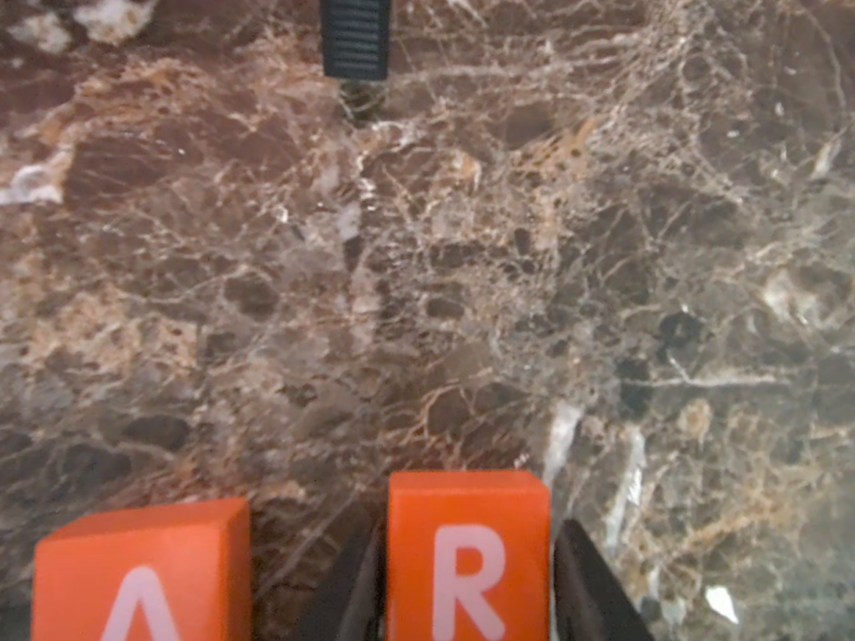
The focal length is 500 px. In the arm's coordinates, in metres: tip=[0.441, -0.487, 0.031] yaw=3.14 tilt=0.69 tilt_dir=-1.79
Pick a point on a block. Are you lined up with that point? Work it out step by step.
Block: at (469, 521)
Where the gripper would land if it went straight down: (464, 547)
Gap right in the image ≈ -0.001 m
Gap up in the image ≈ 0.006 m
Image right, in the arm's axes = (cos(yaw), sin(yaw)) = (cos(3.14), sin(3.14)) = (-1.000, 0.002)
Image up, in the arm's axes = (-sin(yaw), cos(yaw)) = (-0.002, -1.000)
Move = gap right * image right + gap up * image up = -0.001 * (-1.000, 0.002) + 0.006 * (-0.002, -1.000) = (0.001, -0.006) m
Goal = tip + move = (0.441, -0.487) + (0.001, -0.006) = (0.442, -0.493) m
Length of the move = sqrt(0.001^2 + (-0.006)^2) = 0.006 m
Lined up (within 0.02 m)? 0.006 < 0.02, so yes
